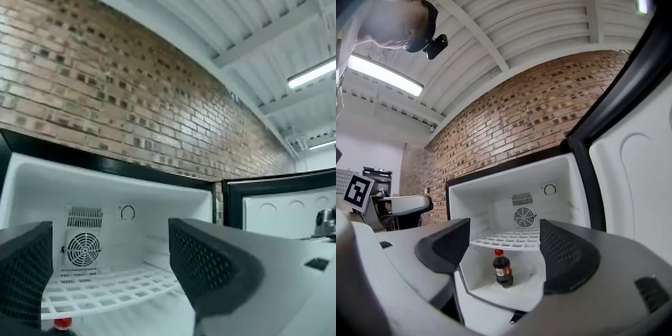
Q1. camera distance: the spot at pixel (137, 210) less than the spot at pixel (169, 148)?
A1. Yes.

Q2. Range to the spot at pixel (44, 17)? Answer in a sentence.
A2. The distance between the lens and the spot at pixel (44, 17) is 52.7cm.

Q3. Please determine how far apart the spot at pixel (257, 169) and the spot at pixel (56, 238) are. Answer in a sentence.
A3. The segment joining the spot at pixel (257, 169) and the spot at pixel (56, 238) has a length of 237.2cm.

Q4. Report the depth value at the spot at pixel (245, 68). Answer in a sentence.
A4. The spot at pixel (245, 68) lies at roughly 225.1cm from the camera.

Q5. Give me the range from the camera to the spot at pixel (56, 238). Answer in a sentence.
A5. The spot at pixel (56, 238) sits 32.4cm from the camera.

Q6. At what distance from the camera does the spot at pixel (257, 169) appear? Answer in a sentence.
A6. Seen from the camera, the spot at pixel (257, 169) lies at a depth of 225.0cm.

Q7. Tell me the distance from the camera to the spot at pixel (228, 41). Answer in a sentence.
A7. The camera sees the spot at pixel (228, 41) at a depth of 187.7cm.

